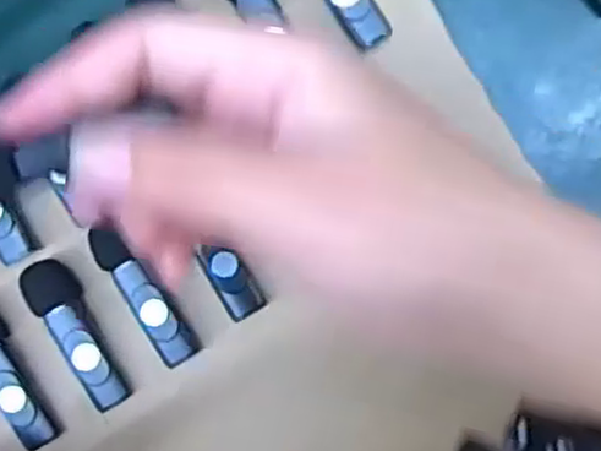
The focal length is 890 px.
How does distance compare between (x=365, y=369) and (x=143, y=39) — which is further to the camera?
(x=365, y=369)

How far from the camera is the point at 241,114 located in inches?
8.91

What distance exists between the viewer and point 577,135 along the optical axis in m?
0.359

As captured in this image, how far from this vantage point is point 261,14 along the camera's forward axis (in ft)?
1.147

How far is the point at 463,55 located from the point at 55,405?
21.5cm

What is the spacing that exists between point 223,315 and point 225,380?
1.07 inches

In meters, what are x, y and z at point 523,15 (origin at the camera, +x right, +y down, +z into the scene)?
(0.089, -0.084, 0.365)

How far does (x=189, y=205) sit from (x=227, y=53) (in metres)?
0.039

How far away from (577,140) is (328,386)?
0.455ft

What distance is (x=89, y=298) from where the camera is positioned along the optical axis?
1.169ft

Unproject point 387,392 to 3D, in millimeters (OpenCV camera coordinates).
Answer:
(35, 67, 357)

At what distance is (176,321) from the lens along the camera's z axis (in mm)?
351

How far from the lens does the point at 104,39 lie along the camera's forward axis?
0.215m

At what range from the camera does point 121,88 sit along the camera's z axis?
0.221 meters

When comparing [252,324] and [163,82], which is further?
[252,324]

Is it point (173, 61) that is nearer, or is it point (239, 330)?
point (173, 61)

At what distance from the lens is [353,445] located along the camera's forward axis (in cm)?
36.0

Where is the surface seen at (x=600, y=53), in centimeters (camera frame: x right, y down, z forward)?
(11.8, -6.8, 36.2)

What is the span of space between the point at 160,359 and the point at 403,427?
10.1 cm

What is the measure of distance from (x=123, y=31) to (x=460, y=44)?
7.26 inches

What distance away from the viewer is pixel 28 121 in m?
0.212
